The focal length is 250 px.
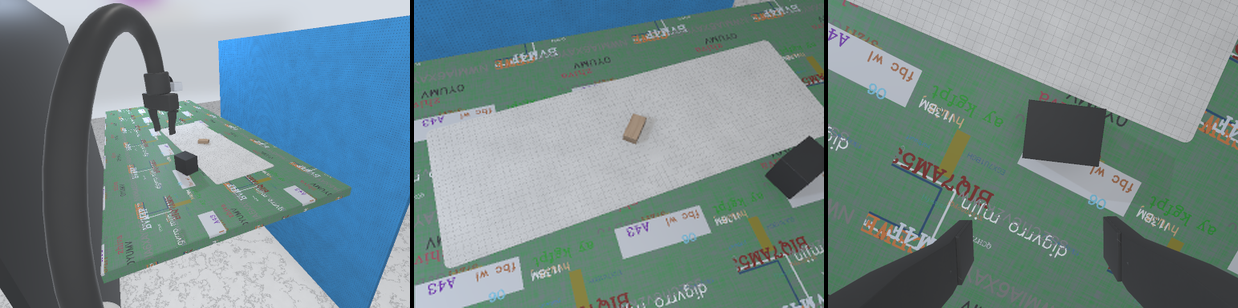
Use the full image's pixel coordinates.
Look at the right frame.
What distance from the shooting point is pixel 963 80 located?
25.1 centimetres

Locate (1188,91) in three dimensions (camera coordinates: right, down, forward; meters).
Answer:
(0.157, -0.063, 0.253)

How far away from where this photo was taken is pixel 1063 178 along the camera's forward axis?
0.848 ft

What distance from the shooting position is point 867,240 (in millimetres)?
261

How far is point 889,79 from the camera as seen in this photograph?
9.85 inches

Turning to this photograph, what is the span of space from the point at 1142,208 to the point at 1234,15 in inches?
8.38

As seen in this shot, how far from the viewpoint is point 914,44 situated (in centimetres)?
24.8

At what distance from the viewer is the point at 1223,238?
0.868 feet

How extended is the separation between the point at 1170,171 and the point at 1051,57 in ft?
0.554

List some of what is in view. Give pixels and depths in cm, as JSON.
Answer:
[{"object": "block", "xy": [1063, 133], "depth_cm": 20.1}]

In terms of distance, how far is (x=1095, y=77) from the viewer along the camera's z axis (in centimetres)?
25.1

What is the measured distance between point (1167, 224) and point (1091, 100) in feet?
0.502

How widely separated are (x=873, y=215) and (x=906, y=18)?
0.202m

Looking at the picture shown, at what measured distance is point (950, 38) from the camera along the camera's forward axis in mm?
247

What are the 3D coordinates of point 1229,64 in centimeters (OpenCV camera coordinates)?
(19.8, -9.1, 25.2)
